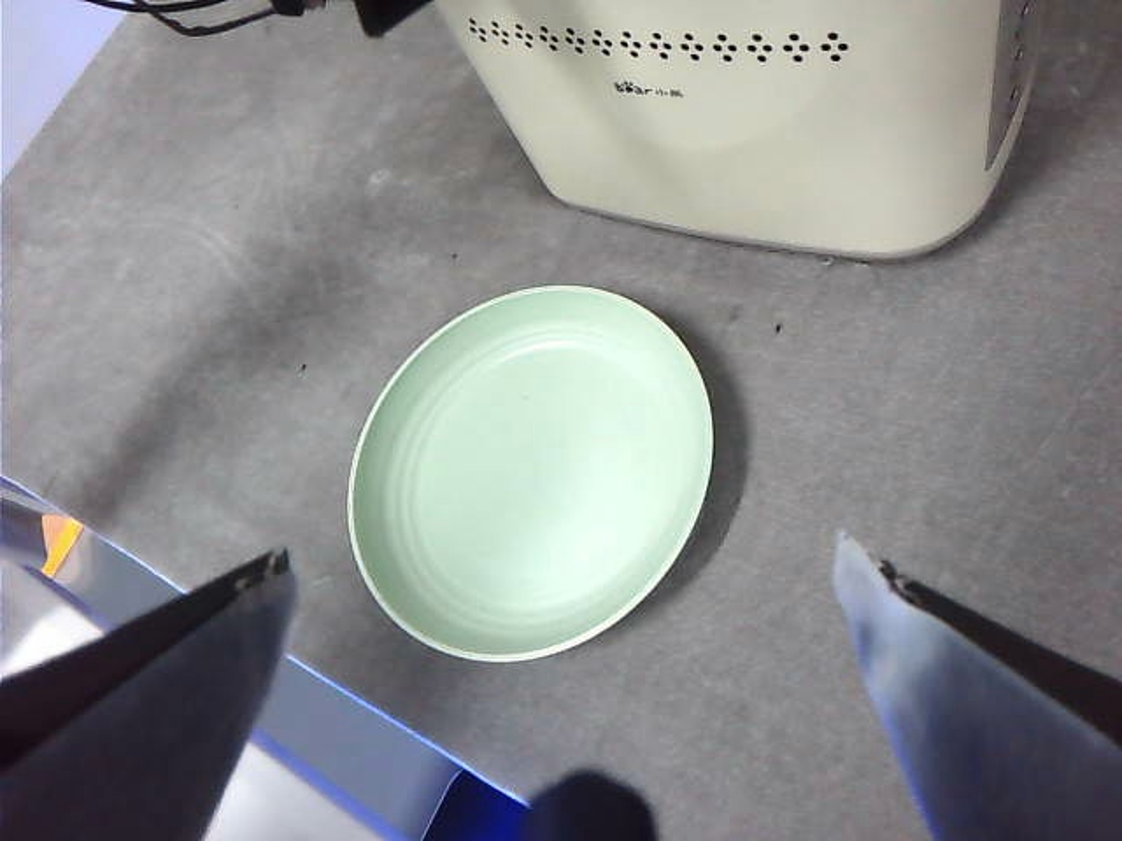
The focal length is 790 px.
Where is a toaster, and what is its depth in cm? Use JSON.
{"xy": [831, 127], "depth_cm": 30.7}
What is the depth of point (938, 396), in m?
0.357
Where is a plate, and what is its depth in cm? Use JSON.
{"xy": [532, 465], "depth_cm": 41.1}
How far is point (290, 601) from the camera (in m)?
0.127
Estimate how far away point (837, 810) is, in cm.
30.8
